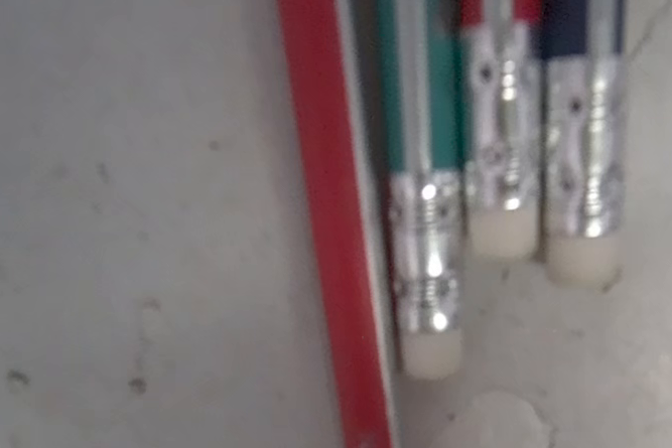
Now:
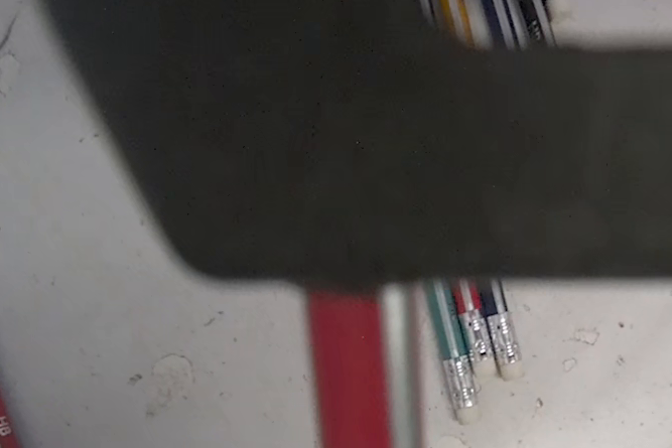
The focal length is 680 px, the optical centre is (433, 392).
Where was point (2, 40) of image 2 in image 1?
out of view
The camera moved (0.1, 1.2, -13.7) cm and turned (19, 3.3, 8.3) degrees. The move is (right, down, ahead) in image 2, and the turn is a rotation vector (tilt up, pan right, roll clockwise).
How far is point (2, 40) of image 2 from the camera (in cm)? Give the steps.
In image 1: out of view, so can't triangulate
Depth ≈ 19.4 cm
